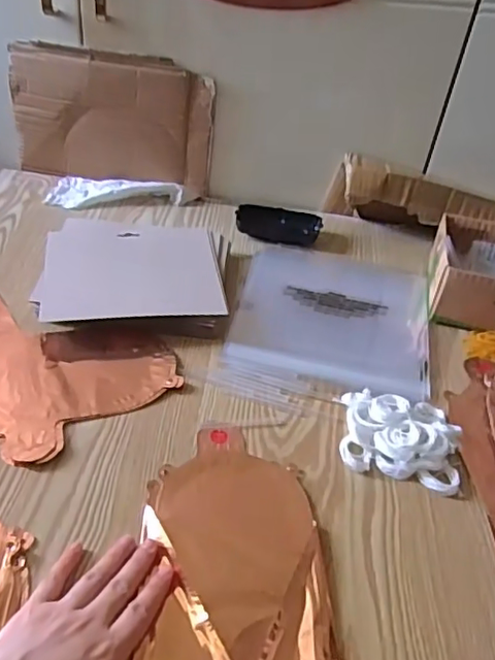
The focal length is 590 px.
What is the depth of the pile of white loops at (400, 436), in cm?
51.7
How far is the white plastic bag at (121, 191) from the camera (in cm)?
81.3
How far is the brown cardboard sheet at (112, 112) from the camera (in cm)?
80.8
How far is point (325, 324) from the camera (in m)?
0.639
